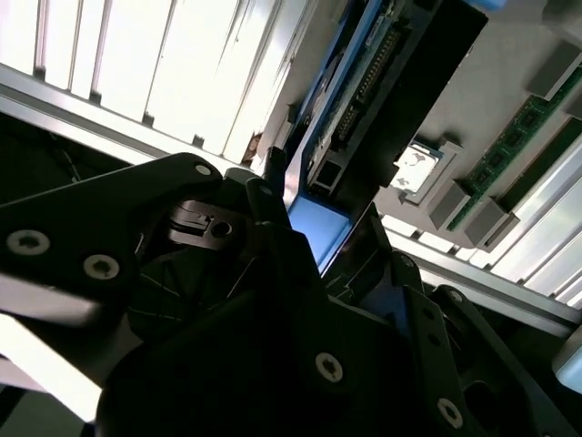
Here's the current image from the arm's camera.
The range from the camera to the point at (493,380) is 9.4 cm.
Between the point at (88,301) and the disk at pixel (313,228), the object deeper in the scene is the disk at pixel (313,228).
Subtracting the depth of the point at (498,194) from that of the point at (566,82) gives -6.5 cm.
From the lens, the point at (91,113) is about 26.7 cm away.
